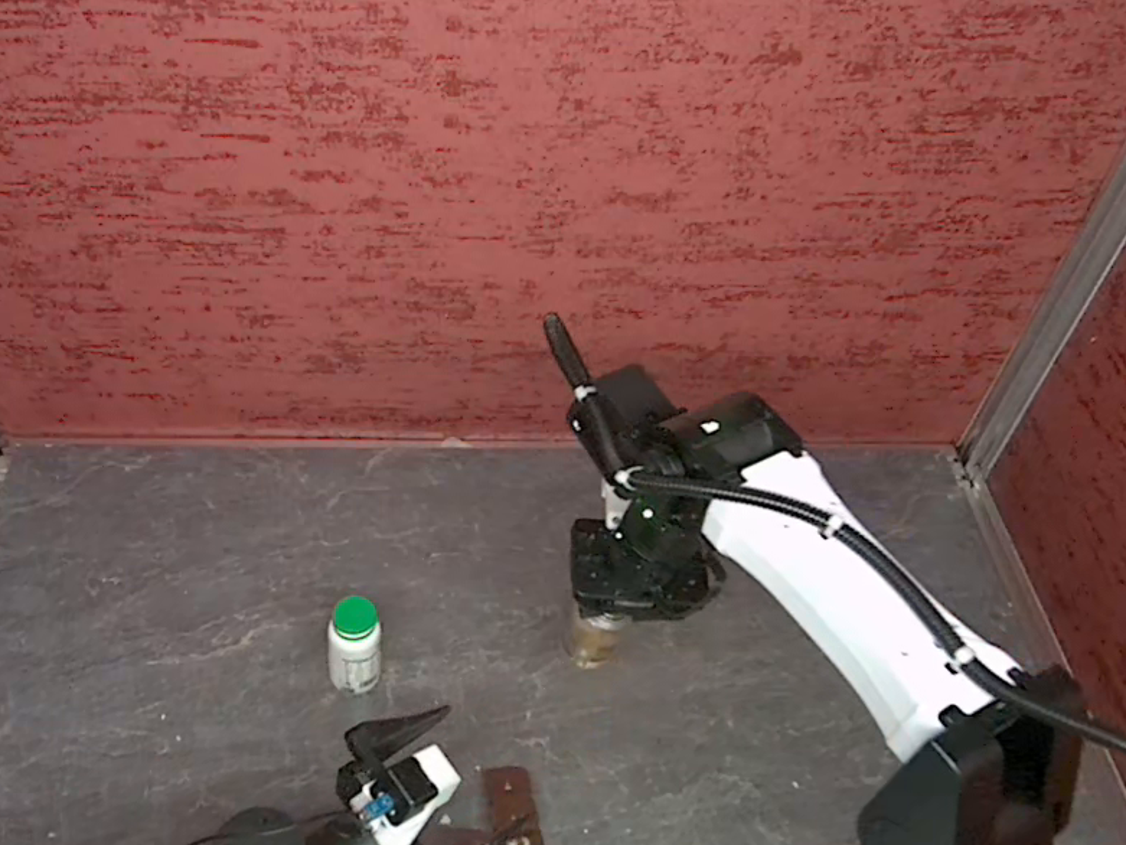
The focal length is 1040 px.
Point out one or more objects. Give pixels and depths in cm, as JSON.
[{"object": "white pill bottle green cap", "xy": [355, 629], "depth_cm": 95.7}]
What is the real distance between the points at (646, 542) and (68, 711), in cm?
61.3
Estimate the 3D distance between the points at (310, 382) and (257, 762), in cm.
44.6
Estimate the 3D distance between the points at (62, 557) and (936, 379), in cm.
100.2
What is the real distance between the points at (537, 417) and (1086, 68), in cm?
61.6
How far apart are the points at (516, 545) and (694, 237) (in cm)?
36.9
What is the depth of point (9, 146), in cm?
98.3
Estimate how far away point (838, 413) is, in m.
1.234
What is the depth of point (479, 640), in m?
1.068
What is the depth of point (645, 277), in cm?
107.9
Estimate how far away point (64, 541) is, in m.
1.158
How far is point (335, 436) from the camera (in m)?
1.279
